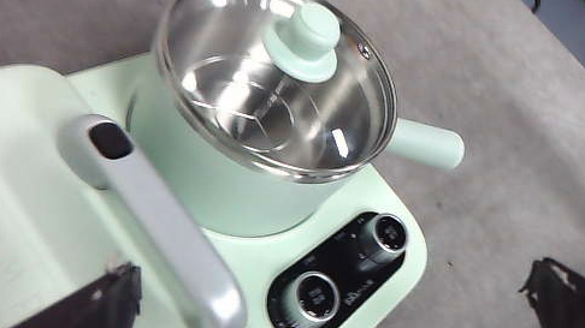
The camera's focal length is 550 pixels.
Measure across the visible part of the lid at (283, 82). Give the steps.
True size ~ 15.2 cm
Edges: (177, 0), (375, 154)
Size in pixels = sqrt((375 - 177)**2 + (154 - 0)**2) = 251 px
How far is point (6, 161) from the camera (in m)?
0.29
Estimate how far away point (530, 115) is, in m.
0.73
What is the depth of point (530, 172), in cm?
66.2
